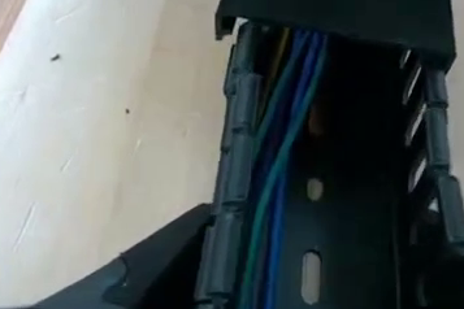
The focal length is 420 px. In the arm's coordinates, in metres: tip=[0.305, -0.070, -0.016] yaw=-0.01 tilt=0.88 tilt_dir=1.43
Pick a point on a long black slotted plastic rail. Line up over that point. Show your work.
Long black slotted plastic rail: pixel (337, 235)
Going straight down, the gripper lands at: (314, 222)
Error right in the picture ≈ 0.005 m
Error up in the picture ≈ -0.004 m
Picture right, in the arm's axes = (cos(yaw), sin(yaw)) = (cos(-0.01), sin(-0.01)) = (1.000, -0.010)
Picture up, in the arm's axes = (-sin(yaw), cos(yaw)) = (0.010, 1.000)
Move = error right × picture right + error up × picture up = 0.005 × (1.000, -0.010) + (-0.004) × (0.010, 1.000) = (0.005, -0.004) m
New position = tip + move = (0.305, -0.070) + (0.005, -0.004) = (0.310, -0.074) m
Distance to move = √(0.005² + (-0.004)²) = 0.006 m
Lined up to begin with (within 0.02 m)? 0.006 < 0.02, so yes
